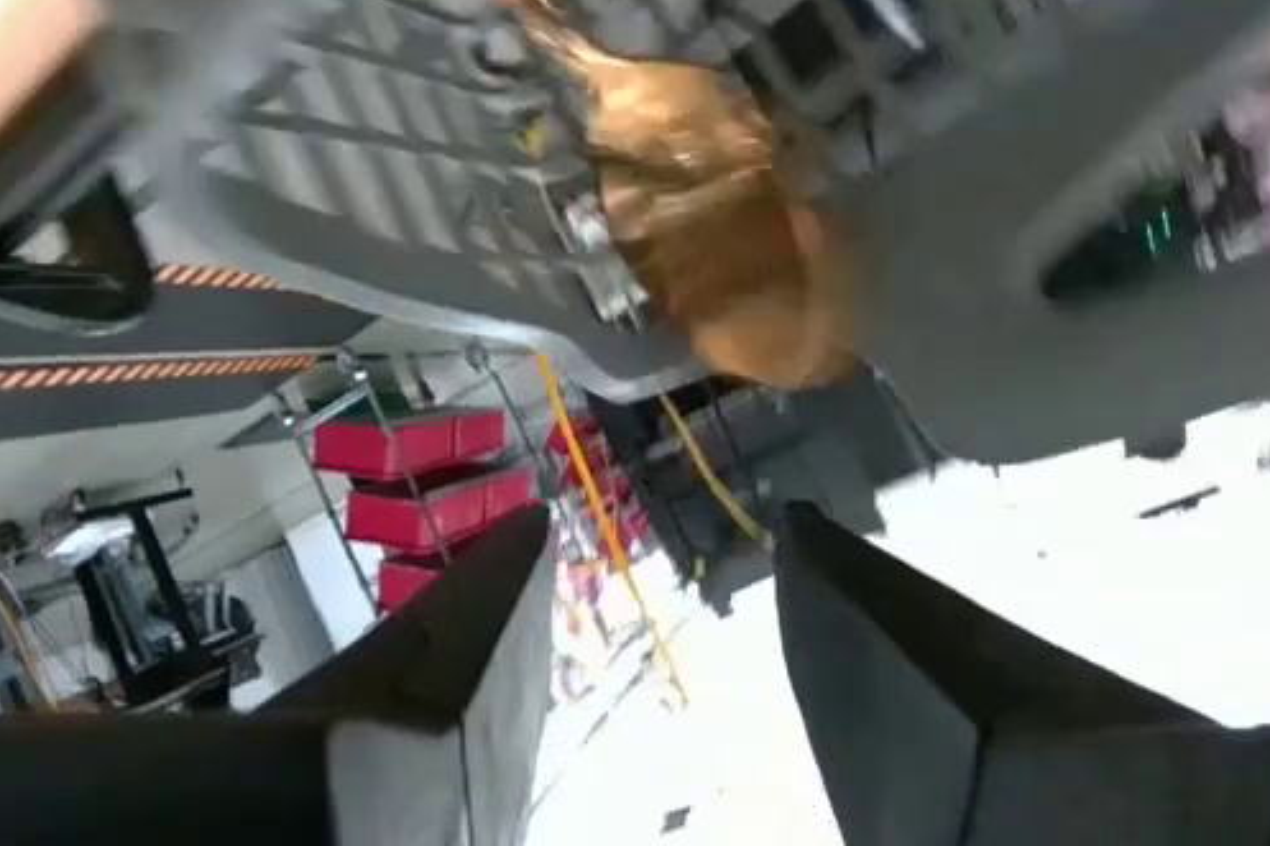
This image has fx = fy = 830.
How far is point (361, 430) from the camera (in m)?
3.41
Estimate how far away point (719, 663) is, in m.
3.65
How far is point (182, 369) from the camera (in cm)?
270.5
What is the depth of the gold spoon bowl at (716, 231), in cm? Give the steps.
True size ≈ 3.4 cm
Opposite edges: (605, 204), (774, 119)
Apparent size = √((774 - 605)² + (204 - 119)²) = 189 px
Distance from the camera = focal length · true size / apparent size = 830 · 3.4 / 189 = 14.9 cm
